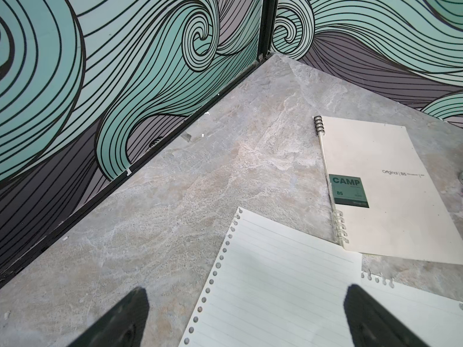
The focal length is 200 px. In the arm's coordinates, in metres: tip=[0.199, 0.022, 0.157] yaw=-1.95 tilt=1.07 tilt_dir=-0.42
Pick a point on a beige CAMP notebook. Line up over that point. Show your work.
Beige CAMP notebook: at (391, 216)
Spot straight below the gripper: (235, 311)
Offset right in the picture ≈ 0.236 m
Offset up in the picture ≈ 0.116 m
Picture right, in the arm's axes = (cos(yaw), sin(yaw)) = (cos(-1.95), sin(-1.95)) = (-0.370, -0.929)
Picture up, in the arm's axes = (-sin(yaw), cos(yaw)) = (0.929, -0.370)
Move = offset right * picture right + offset up * picture up = 0.236 * (-0.370, -0.929) + 0.116 * (0.929, -0.370) = (0.020, -0.262) m
New position = tip + move = (0.199, 0.022) + (0.020, -0.262) = (0.219, -0.240) m
Distance to move = sqrt(0.020^2 + (-0.262)^2) = 0.263 m
Lined up before moving (within 0.02 m)? 0.263 >= 0.02, so no
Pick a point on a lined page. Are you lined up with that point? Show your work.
Lined page: at (270, 304)
Spot straight below the gripper: (235, 311)
Offset right in the picture ≈ 0.040 m
Offset up in the picture ≈ 0.007 m
Picture right, in the arm's axes = (cos(yaw), sin(yaw)) = (cos(-1.95), sin(-1.95)) = (-0.370, -0.929)
Picture up, in the arm's axes = (-sin(yaw), cos(yaw)) = (0.929, -0.370)
Move = offset right * picture right + offset up * picture up = 0.040 * (-0.370, -0.929) + 0.007 * (0.929, -0.370) = (-0.008, -0.040) m
New position = tip + move = (0.199, 0.022) + (-0.008, -0.040) = (0.191, -0.018) m
Distance to move = sqrt((-0.008)^2 + (-0.040)^2) = 0.041 m
Lined up (within 0.02 m)? 0.041 >= 0.02, so no
